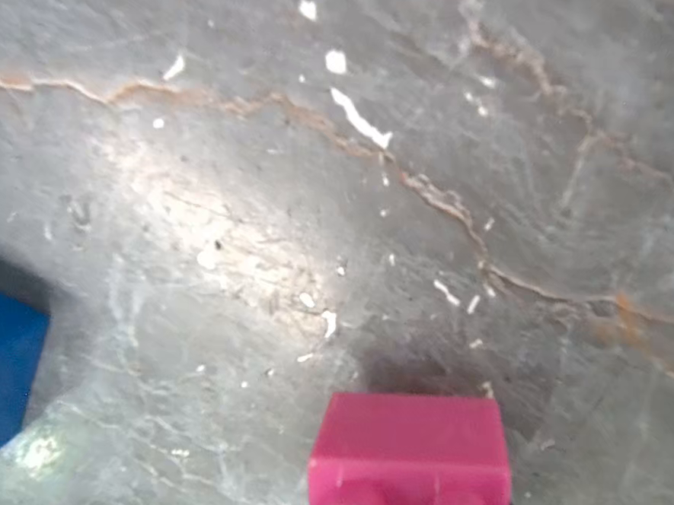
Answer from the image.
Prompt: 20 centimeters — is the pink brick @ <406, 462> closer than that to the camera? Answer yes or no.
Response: Yes.

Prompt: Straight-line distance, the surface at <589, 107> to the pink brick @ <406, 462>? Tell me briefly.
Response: roughly 6.4 centimeters

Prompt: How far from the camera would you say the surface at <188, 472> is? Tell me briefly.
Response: I'd say 12.3 centimeters.

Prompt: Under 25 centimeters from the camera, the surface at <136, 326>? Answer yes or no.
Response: Yes.

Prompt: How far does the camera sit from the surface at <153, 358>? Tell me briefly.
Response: 11.7 centimeters, roughly.

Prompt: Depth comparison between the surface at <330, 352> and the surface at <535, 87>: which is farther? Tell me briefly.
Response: Farther: the surface at <330, 352>

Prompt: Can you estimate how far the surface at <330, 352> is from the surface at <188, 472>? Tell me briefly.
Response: Around 4.5 centimeters.

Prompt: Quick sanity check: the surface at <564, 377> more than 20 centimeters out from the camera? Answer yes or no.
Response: No.

